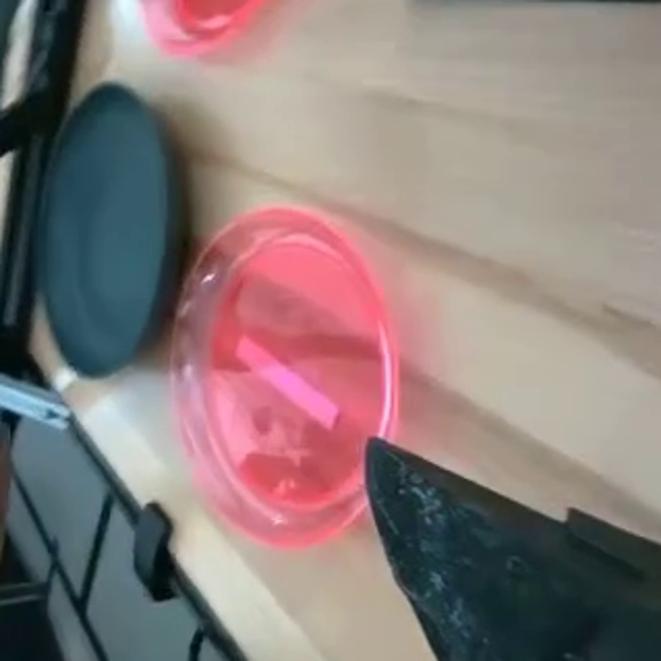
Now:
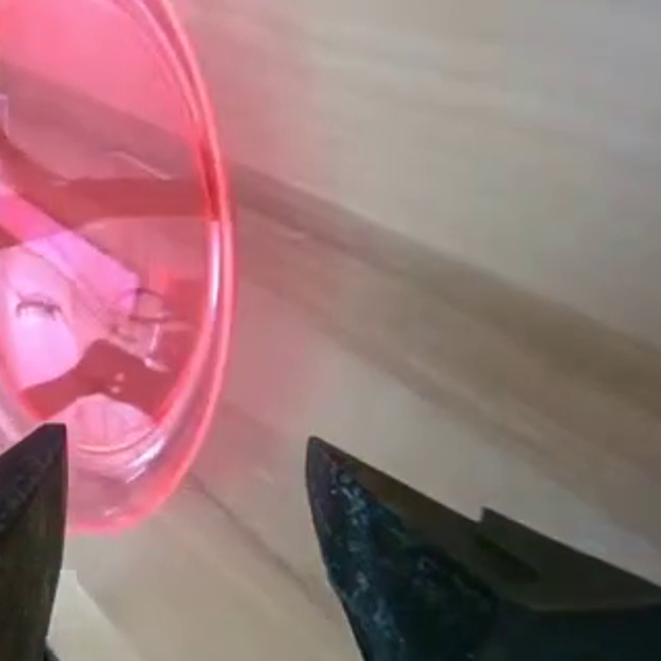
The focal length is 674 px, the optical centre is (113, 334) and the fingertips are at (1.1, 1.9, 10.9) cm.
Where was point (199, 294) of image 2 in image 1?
[375, 422]
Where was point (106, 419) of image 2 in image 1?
[301, 488]
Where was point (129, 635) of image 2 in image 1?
[301, 623]
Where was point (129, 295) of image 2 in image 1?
[331, 418]
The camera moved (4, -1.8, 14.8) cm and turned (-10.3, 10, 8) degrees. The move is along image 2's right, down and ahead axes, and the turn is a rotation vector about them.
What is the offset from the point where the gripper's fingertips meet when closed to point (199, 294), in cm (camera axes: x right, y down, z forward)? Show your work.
Same point in image 1: (375, 422)
Lens distortion: small
With the camera's turn undone = (375, 422) rotated by (10.3, -10, -8) degrees = (247, 272)
Disparity in x = 247 − 199 = 48 px
Pixels from centre = 247 − 113 = 134 px
Depth = (focal length × move right − pixels from centre × move ahead) ÷ disparity = (674 × 4 − 134 × 14.8) ÷ 48 = (2696 − 1983.2) ÷ 48 = 712.8 ÷ 48 = 14.8 cm
Right of the camera = (x − centre x) × depth ÷ focal length = (199 − 113) × 14.8 ÷ 674 = 1.9 cm
Down from the camera = (y − centre y) × depth ÷ focal length = (294 − 334) × 14.8 ÷ 674 = -0.9 cm
Offset = (right, down, depth) − fingertips = (1.9, -0.9, 14.8) − (1.1, 1.9, 10.9) = (0.8, -2.8, 3.9) cm
Between the fingers? no
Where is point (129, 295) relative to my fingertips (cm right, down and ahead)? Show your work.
Same point in image 1: (331, 418)
Lens distortion: small
With the camera's turn undone = (331, 418) rotated by (10.3, -10, -8) degrees = (207, 274)
Disparity in x = 207 − 129 = 78 px
Pixels from centre = 207 − 113 = 94 px
Depth = (focal length × move right − pixels from centre × move ahead) ÷ disparity = (674 × 4 − 94 × 14.8) ÷ 78 = (2696 − 1391.2) ÷ 78 = 1304.8 ÷ 78 = 16.7 cm
Right of the camera = (x − centre x) × depth ÷ focal length = (129 − 113) × 16.7 ÷ 674 = 0.4 cm
Down from the camera = (y − centre y) × depth ÷ focal length = (295 − 334) × 16.7 ÷ 674 = -1.0 cm
Offset = (right, down, depth) − fingertips = (0.4, -1.0, 16.7) − (1.1, 1.9, 10.9) = (-0.7, -2.9, 5.8) cm
Between the fingers? no
